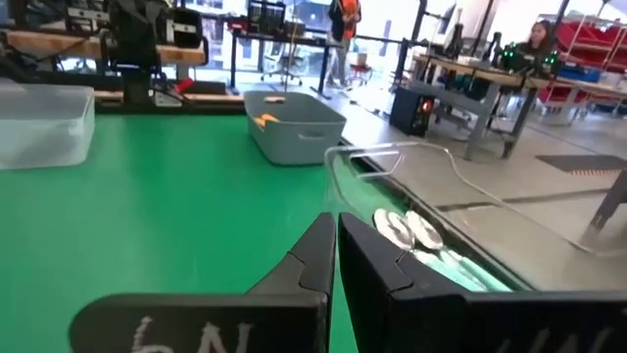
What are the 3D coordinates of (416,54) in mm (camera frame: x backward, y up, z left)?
(-3884, 1458, -1292)

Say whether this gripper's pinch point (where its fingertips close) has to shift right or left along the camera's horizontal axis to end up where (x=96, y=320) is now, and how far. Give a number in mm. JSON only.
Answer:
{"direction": "left", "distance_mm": 33}

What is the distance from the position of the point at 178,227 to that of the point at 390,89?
466.9 cm

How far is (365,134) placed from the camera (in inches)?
134.77

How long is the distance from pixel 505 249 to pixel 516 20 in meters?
3.081

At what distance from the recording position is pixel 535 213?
231.0cm

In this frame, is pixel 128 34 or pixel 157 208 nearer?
pixel 157 208

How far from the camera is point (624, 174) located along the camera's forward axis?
2.135 metres

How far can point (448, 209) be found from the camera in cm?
220.2

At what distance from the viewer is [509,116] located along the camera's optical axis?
11.687ft

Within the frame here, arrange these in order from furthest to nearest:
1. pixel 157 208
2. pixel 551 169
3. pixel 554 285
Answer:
pixel 551 169
pixel 554 285
pixel 157 208

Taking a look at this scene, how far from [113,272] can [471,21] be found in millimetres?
4381

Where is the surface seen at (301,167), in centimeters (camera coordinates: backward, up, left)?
(-53.0, 1.0, 1.7)

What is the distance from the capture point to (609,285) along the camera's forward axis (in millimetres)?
1686

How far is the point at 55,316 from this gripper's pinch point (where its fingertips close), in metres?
0.254

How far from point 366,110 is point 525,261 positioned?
2.874 metres

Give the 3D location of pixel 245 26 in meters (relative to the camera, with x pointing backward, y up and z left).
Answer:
(-3.923, 1.812, 0.818)

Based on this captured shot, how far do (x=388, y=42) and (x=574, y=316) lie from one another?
5.284 metres

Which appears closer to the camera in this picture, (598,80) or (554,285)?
(554,285)

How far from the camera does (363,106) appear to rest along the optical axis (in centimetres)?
441.0

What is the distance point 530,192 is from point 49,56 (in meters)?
3.291

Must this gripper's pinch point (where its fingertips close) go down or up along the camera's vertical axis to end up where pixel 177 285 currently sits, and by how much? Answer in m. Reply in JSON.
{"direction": "down", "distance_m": 0.080}

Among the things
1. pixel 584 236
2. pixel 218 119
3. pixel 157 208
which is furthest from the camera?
pixel 584 236

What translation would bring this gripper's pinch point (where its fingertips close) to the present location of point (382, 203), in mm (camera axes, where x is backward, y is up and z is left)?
(-352, -25, -92)

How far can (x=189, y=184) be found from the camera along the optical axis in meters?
0.429

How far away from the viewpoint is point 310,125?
0.489 meters

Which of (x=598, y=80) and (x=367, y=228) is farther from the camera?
(x=598, y=80)
